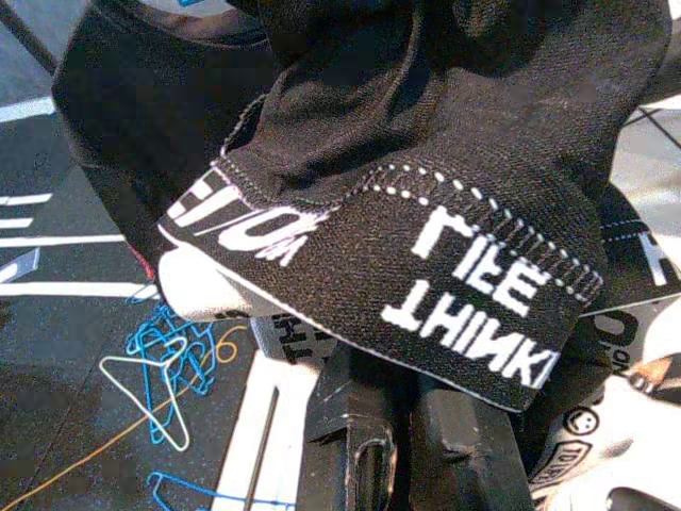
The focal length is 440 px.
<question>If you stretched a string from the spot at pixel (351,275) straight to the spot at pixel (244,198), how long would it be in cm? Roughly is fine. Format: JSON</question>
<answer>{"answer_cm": 3}</answer>
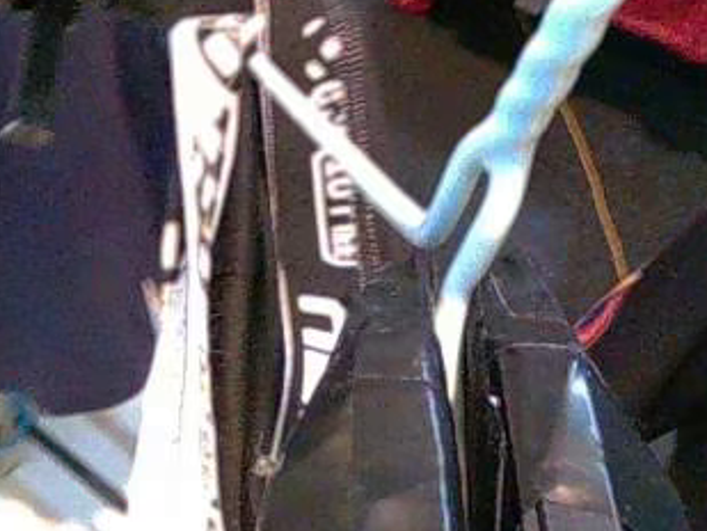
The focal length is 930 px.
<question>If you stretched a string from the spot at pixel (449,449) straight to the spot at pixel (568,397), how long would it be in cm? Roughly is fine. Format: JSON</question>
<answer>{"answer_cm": 1}</answer>
